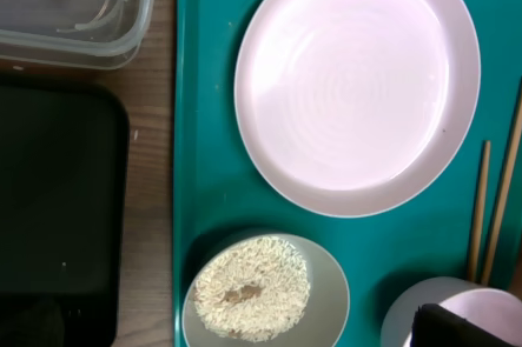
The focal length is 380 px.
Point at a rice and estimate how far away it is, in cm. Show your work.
Pixel: (252, 282)
Endpoints: (201, 320), (306, 263)
Span in pixels = √((306 − 201)² + (320 − 263)²) = 119 px
Physical span ≈ 9.2 cm
Distance = focal length × physical span / span in pixels = 380 × 9.2 / 119 = 29.4 cm
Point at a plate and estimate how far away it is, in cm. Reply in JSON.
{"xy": [359, 68], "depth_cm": 28.0}
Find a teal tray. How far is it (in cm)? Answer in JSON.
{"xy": [396, 247], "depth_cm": 33.0}
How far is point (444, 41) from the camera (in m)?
0.282
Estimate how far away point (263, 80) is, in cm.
26.6
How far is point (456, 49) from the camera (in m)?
0.282
